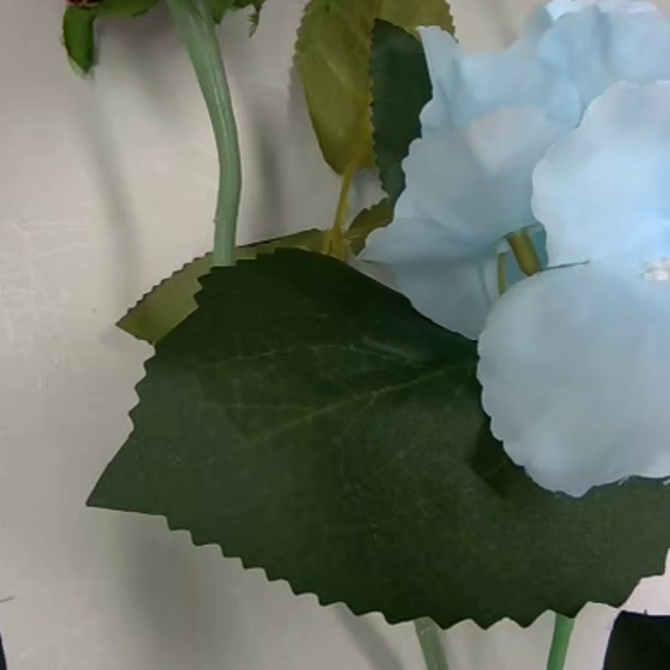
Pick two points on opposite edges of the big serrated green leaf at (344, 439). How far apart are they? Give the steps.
Physical size: about 8.5 cm
Edge pixels: (151, 357), (658, 573)
Apparent size = sqrt((658 - 151)^2 + (573 - 357)^2) = 551 px
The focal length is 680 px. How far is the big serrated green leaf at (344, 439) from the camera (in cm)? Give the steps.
Distance from the camera = focal length * physical size / apparent size = 680 * 8.5 / 551 = 10.5 cm
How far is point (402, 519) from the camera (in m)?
0.103
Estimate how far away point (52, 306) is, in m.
0.160
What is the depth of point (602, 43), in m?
0.113
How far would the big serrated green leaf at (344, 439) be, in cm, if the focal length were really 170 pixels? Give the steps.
Distance from the camera = focal length * physical size / apparent size = 170 * 8.5 / 551 = 2.6 cm
